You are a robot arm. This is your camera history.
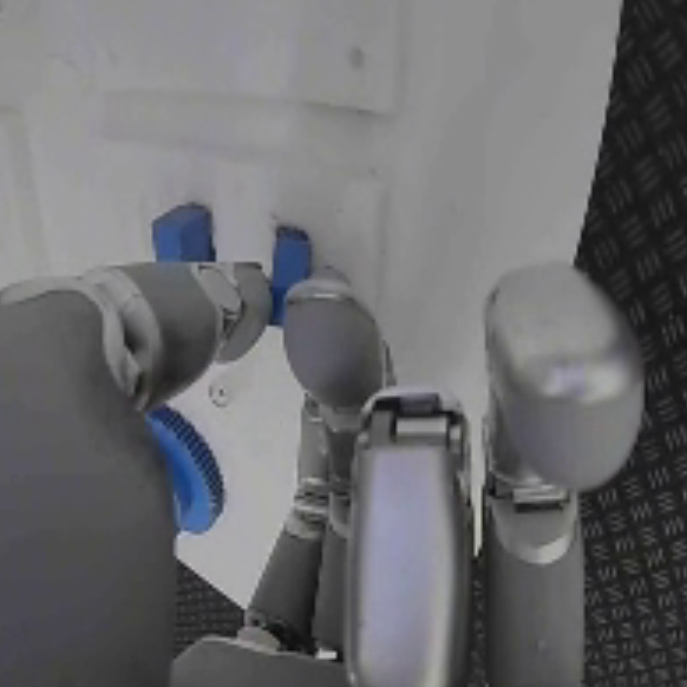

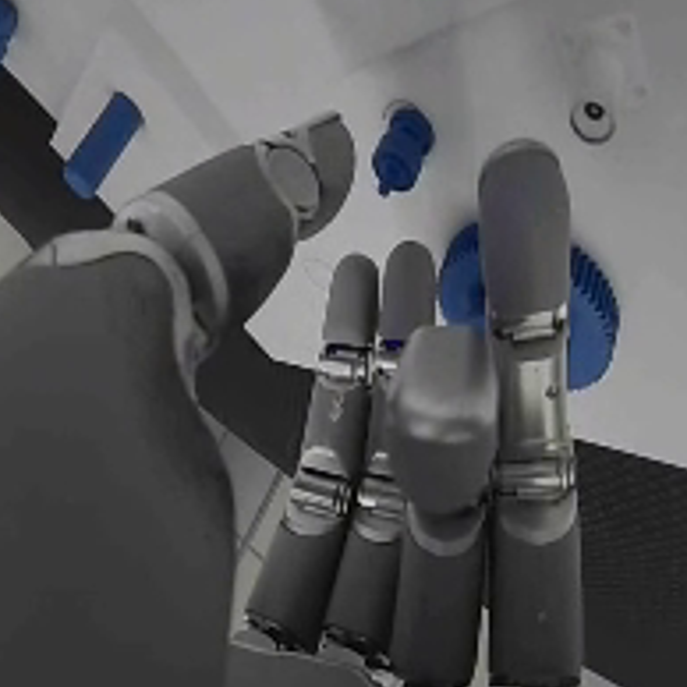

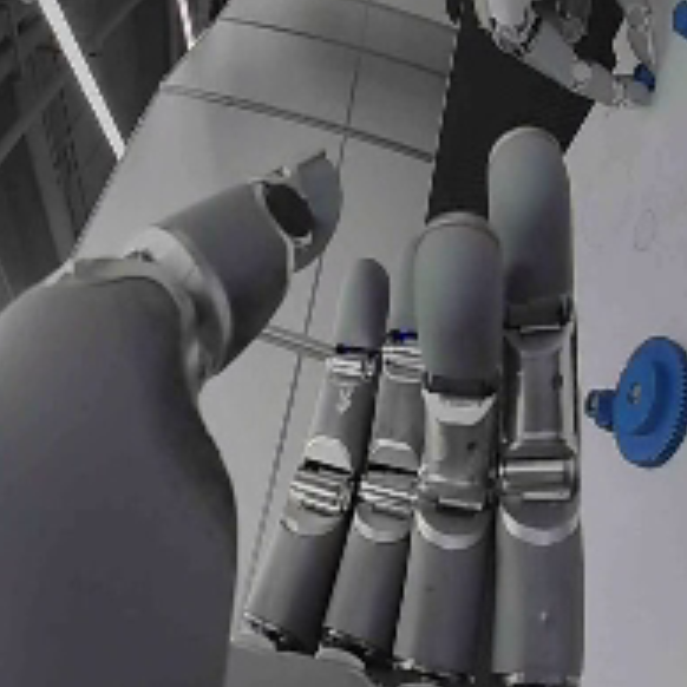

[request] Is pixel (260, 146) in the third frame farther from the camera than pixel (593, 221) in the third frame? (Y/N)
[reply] Y
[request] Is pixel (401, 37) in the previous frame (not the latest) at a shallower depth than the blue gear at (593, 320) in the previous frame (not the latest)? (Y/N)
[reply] Y
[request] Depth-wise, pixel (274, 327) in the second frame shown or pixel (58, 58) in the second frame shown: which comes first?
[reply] pixel (58, 58) in the second frame shown
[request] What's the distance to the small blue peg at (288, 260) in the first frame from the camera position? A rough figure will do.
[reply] 135 mm
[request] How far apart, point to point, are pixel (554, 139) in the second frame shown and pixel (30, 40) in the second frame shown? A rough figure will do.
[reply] 241 mm
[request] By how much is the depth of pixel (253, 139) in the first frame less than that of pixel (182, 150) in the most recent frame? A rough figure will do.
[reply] 1568 mm
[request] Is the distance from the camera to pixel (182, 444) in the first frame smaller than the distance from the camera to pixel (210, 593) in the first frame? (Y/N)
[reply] Y
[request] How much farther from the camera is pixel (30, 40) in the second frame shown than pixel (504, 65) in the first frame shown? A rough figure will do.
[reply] 87 mm
